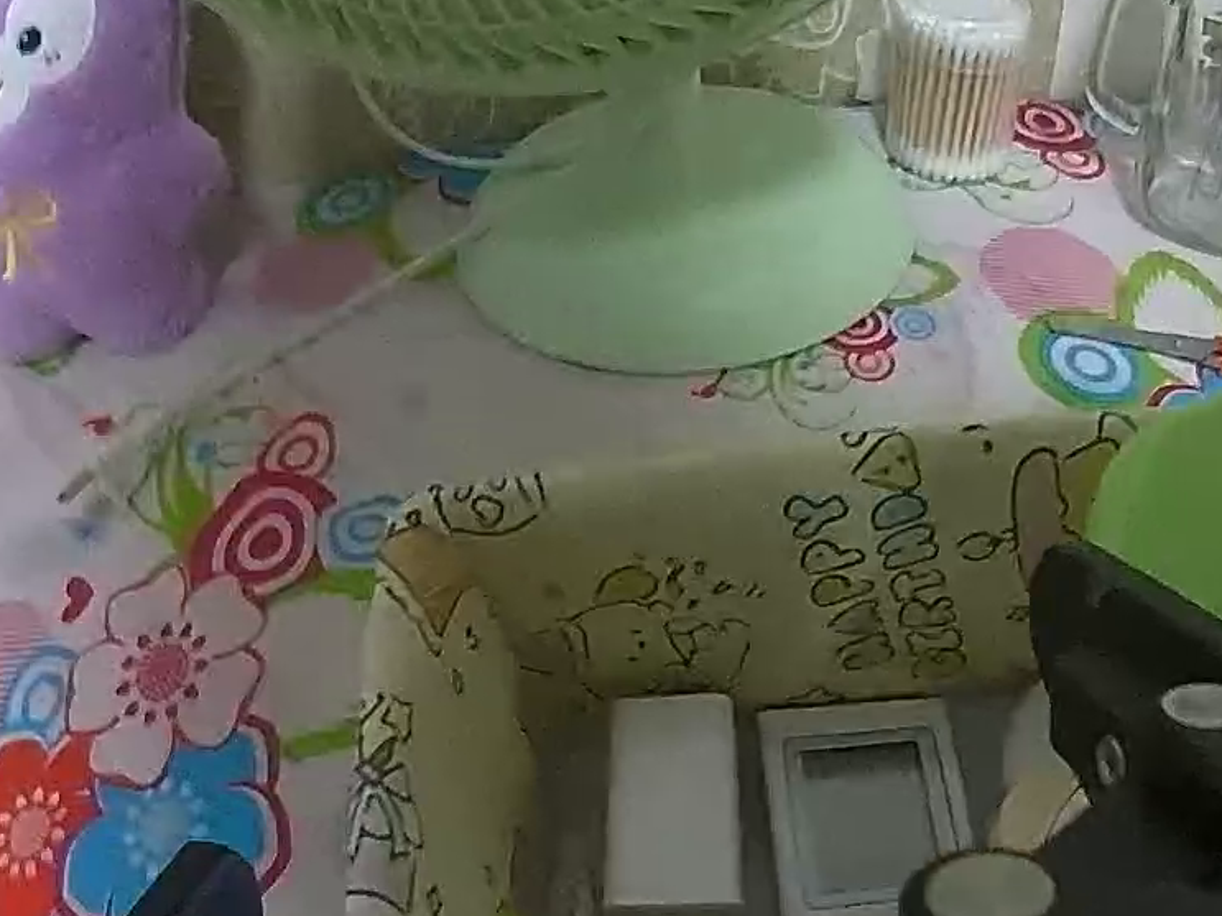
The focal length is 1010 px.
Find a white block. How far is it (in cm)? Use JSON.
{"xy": [675, 796], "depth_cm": 19.4}
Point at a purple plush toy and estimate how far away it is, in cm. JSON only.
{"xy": [81, 181], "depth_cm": 30.7}
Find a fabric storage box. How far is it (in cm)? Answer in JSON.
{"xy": [811, 566], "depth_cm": 19.0}
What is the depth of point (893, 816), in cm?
20.7
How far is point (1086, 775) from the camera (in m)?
0.08
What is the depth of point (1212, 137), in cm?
31.8
